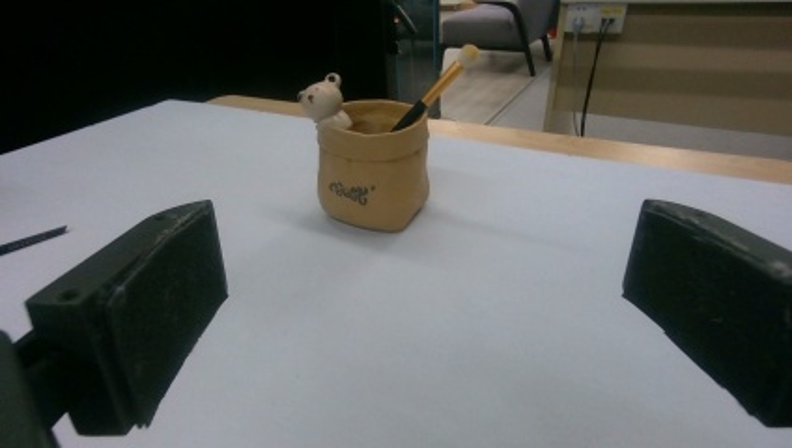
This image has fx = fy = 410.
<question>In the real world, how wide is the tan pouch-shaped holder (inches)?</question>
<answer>2.9 inches</answer>
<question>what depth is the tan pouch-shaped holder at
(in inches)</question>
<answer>10.8 inches</answer>
